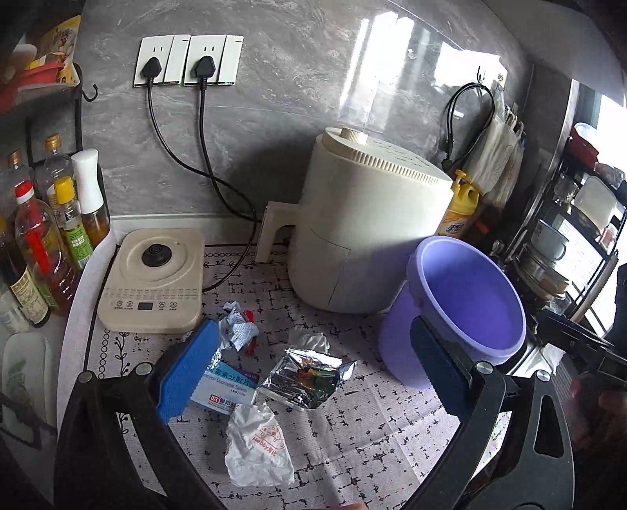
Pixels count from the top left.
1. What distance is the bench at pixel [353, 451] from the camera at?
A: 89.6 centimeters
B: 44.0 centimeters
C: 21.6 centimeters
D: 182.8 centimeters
C
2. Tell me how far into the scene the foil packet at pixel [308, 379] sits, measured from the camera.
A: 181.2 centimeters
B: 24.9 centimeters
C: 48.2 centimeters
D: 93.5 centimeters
B
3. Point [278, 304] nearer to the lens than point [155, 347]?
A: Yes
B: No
B
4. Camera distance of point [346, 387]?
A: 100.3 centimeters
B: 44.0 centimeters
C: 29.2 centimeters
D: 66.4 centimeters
C
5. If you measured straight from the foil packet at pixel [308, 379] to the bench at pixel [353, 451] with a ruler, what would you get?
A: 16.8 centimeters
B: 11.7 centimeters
B
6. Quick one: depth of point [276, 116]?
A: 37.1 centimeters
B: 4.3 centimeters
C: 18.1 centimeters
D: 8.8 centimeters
A
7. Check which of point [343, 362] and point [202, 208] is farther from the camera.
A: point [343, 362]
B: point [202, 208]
B
